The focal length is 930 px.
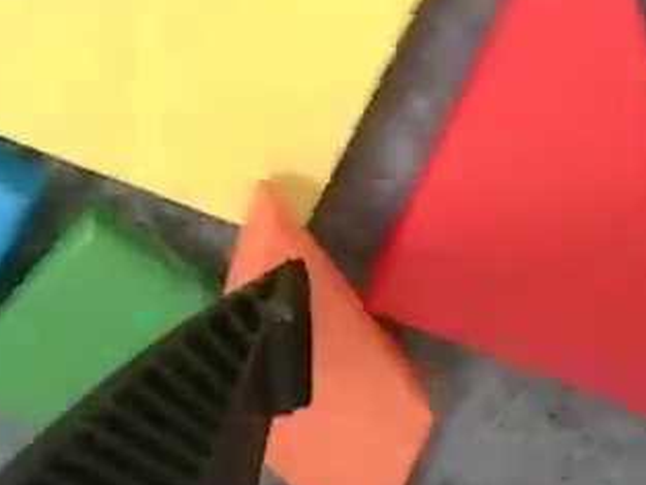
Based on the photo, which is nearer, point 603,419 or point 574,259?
point 574,259

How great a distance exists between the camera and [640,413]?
0.16 metres

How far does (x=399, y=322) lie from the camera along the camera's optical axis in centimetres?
15.1

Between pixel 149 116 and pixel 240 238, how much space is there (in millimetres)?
21

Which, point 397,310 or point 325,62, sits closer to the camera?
point 325,62

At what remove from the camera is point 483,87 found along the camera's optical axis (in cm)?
11.9

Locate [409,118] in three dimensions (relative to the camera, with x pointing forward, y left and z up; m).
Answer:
(0.130, -0.012, 0.017)

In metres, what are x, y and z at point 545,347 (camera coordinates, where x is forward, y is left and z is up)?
(0.141, -0.033, -0.015)

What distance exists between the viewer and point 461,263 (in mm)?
134

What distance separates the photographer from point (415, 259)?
0.440ft

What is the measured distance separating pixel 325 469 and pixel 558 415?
3.9 centimetres

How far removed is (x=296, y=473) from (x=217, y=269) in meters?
0.04

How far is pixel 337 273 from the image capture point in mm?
138

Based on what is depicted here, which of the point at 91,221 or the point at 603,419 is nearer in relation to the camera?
the point at 91,221

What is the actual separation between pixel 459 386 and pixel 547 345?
0.070 feet

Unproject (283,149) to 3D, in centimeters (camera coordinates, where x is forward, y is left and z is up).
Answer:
(12.7, 0.5, 1.3)

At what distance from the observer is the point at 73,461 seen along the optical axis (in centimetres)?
9.2

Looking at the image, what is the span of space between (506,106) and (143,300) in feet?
0.20

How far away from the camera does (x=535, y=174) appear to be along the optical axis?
0.412 feet

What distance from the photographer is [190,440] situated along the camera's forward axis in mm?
99

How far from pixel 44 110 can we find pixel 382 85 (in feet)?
0.15
